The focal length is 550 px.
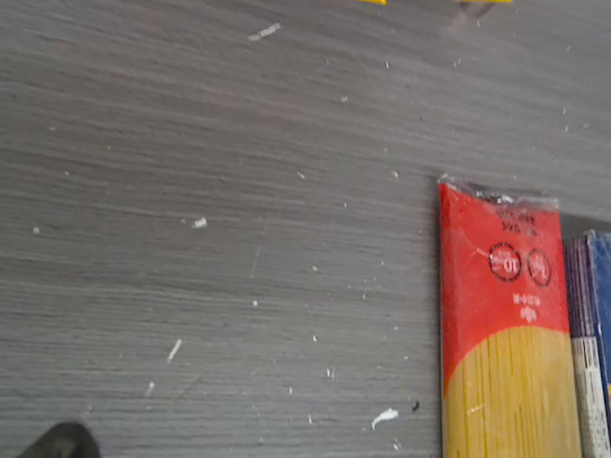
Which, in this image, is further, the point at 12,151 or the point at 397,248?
the point at 397,248

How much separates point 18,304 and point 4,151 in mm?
66

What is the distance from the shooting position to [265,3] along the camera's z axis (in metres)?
0.331

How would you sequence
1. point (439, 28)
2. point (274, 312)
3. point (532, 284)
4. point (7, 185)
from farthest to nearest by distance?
point (439, 28) > point (532, 284) > point (274, 312) > point (7, 185)

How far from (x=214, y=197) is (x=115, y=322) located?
0.239 ft

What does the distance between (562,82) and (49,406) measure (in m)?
0.393

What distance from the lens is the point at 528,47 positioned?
40.8 centimetres

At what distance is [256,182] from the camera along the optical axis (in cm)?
30.3

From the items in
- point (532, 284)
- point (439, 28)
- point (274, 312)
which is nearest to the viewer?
point (274, 312)

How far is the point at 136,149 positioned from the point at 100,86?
0.120ft

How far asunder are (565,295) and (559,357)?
3.7 cm

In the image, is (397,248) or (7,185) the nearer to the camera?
(7,185)

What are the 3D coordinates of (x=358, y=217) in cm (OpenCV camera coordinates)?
(3.2, -0.8, 32.1)

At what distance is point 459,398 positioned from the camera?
0.964ft

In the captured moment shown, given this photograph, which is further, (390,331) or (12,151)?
(390,331)

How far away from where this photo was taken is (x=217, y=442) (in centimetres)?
27.0

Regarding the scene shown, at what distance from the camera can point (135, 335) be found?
266 mm

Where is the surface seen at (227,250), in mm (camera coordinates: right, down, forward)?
(-39, 8, 290)

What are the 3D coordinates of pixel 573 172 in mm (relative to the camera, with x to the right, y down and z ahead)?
(200, -40, 395)

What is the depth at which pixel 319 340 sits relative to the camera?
0.297m

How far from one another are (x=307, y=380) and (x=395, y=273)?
0.076 meters

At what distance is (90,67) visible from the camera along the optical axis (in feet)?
0.932

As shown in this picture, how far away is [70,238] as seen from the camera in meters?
0.265
